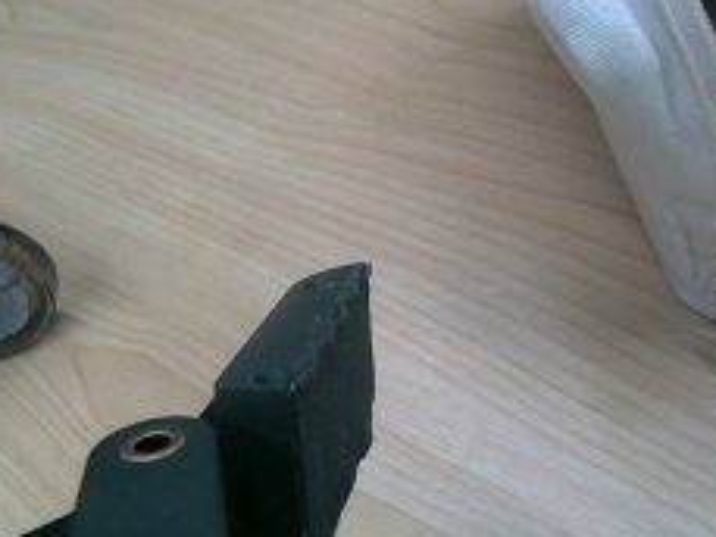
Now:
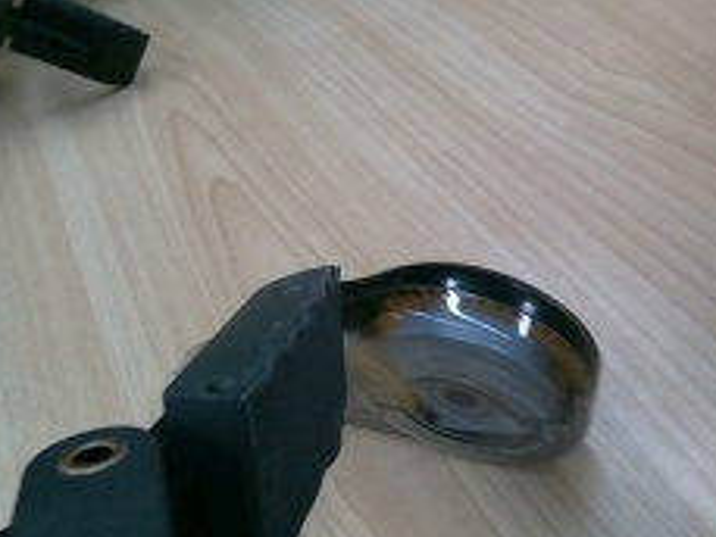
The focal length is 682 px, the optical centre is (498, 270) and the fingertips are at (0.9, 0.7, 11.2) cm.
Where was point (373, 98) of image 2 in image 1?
[109, 176]
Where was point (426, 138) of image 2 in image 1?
[168, 197]
